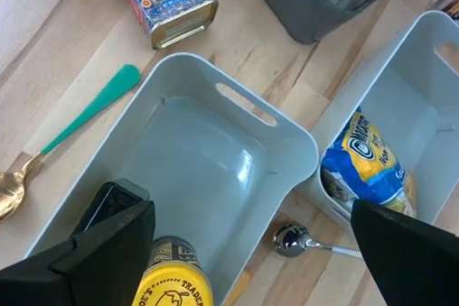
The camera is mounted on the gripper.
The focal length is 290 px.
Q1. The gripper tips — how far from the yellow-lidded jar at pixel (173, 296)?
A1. about 3.6 inches

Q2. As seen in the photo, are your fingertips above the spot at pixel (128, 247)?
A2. yes

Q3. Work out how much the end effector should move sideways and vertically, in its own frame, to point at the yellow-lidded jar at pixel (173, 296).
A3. 1.6 inches left; 3.0 inches down

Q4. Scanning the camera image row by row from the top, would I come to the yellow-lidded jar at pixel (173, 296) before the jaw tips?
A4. no

